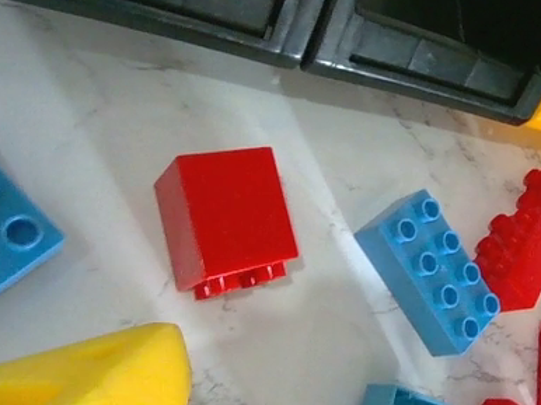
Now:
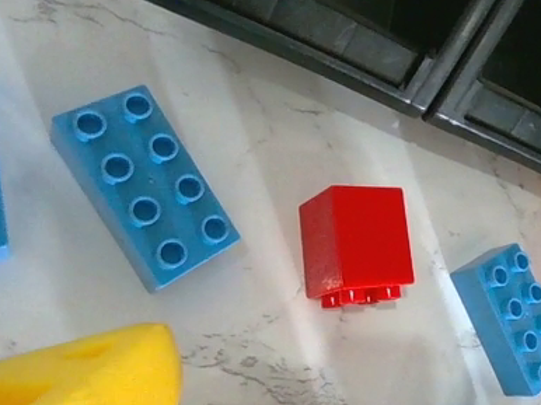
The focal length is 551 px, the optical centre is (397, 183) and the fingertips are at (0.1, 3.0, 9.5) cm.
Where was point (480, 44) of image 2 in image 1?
out of view
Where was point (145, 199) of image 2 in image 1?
out of view
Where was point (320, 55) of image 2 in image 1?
[150, 11]
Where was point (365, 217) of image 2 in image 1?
[226, 189]
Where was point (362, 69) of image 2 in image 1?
[210, 20]
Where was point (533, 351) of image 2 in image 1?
[453, 306]
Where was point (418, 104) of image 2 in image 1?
[290, 52]
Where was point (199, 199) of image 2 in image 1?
out of view
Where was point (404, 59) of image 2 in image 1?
[262, 1]
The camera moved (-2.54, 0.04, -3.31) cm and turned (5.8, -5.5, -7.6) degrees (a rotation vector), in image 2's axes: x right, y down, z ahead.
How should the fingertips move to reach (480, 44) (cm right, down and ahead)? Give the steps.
Same point in image 1: out of view, so can't triangulate
Estimated depth ≈ 22.6 cm
Right of the camera = (x − centre x) × depth ÷ focal length = (480 − 397) × 22.6 ÷ 551 = 3.4 cm
Down from the camera = (y − centre y) × depth ÷ focal length = (44 − 183) × 22.6 ÷ 551 = -5.7 cm
From the fingertips = (right, down, depth) − fingertips = (3.4, -5.7, 22.6) − (0.1, 3.0, 9.5) = (3.3, -8.7, 13.1) cm
If I closed now, would that point be between the fingertips? no
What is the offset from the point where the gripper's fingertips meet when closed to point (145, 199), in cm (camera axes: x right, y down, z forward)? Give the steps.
Same point in image 1: out of view, so can't triangulate
Estimated depth ≈ 17.3 cm
Right of the camera = (x − centre x) × depth ÷ focal length = (145 − 397) × 17.3 ÷ 551 = -7.9 cm
Down from the camera = (y − centre y) × depth ÷ focal length = (199 − 183) × 17.3 ÷ 551 = 0.5 cm
From the fingertips = (right, down, depth) − fingertips = (-7.9, 0.5, 17.3) − (0.1, 3.0, 9.5) = (-8.0, -2.5, 7.8) cm
If I closed now, would that point be between the fingertips? no
